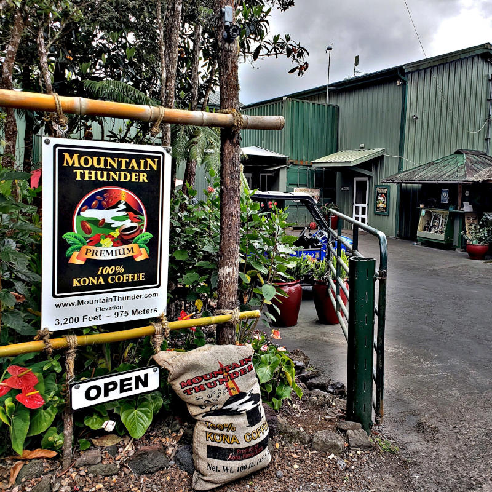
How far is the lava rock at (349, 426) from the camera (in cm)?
316.8
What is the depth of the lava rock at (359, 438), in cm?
304.9
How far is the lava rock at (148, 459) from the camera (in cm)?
265.4
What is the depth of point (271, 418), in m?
3.02
